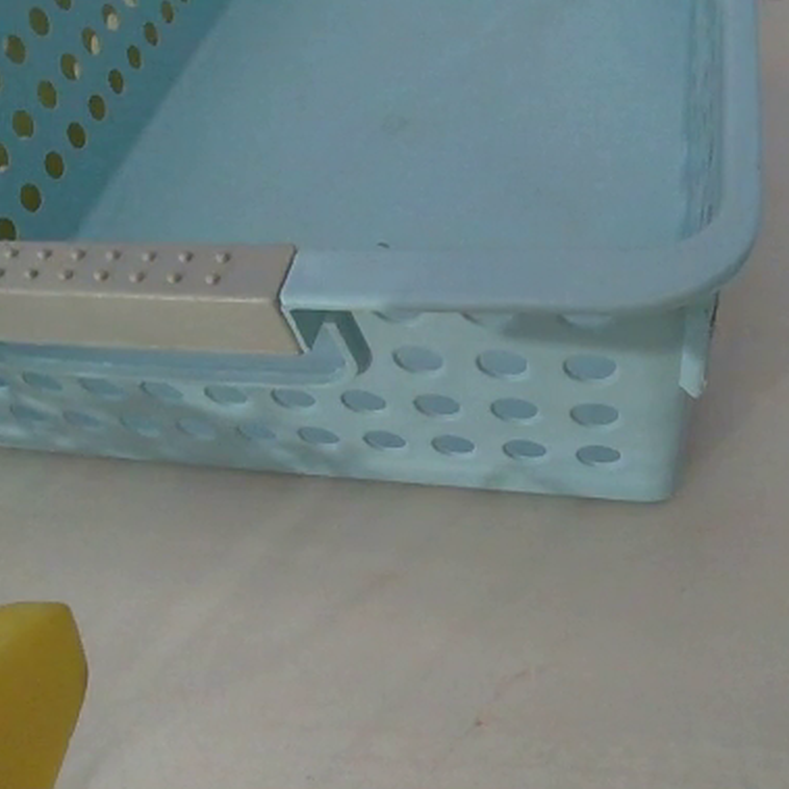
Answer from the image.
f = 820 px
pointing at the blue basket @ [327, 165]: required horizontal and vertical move 2.0 inches left, 0.3 inches up
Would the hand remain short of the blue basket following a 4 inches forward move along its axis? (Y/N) Y
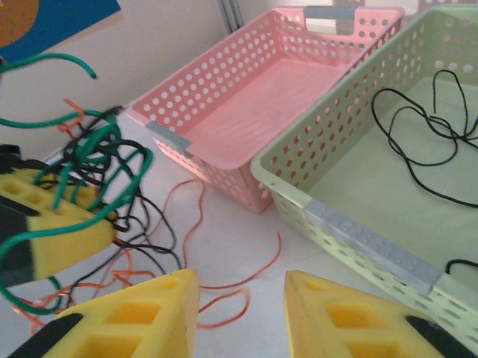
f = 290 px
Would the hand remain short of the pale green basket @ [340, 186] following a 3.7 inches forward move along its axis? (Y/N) Y
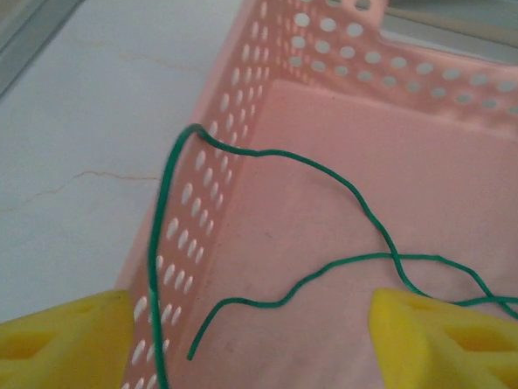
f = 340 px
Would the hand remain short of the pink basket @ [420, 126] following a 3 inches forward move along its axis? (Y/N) Y
